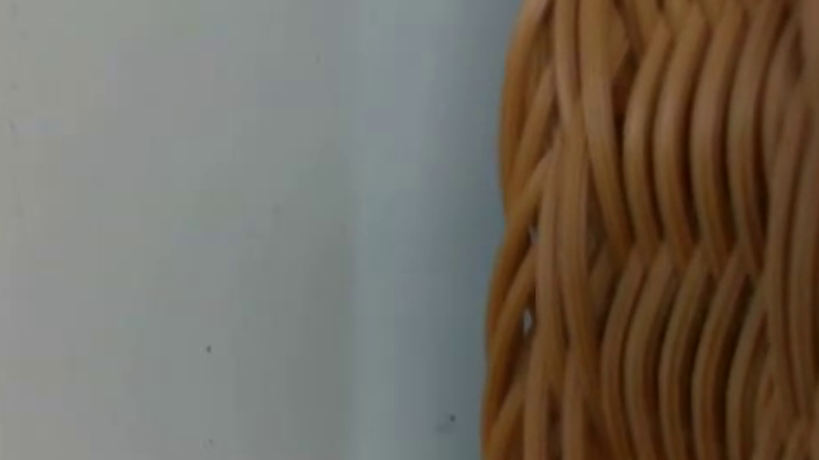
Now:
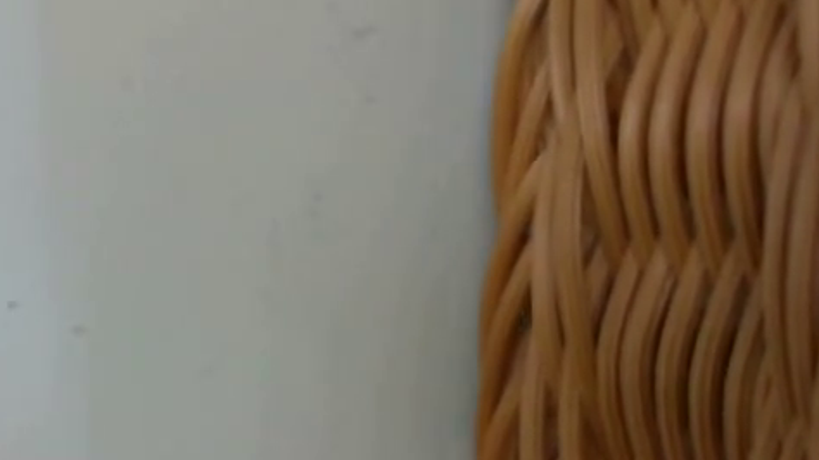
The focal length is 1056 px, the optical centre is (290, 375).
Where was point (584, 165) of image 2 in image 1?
moved
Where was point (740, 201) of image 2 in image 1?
moved
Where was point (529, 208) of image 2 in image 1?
moved
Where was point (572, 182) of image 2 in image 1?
moved
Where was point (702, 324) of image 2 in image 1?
moved
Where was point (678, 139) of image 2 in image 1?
moved
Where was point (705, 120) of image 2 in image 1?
moved
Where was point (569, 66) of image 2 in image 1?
moved
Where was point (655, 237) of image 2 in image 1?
moved
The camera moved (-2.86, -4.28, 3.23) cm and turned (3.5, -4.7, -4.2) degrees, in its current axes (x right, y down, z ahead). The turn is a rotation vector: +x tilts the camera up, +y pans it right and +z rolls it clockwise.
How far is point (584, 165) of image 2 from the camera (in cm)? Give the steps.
Same point in image 1: it moved, so can't triangulate
Depth by eye ≈ 11.8 cm
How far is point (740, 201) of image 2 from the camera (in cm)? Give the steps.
Same point in image 1: it moved, so can't triangulate
Depth by eye ≈ 10.1 cm
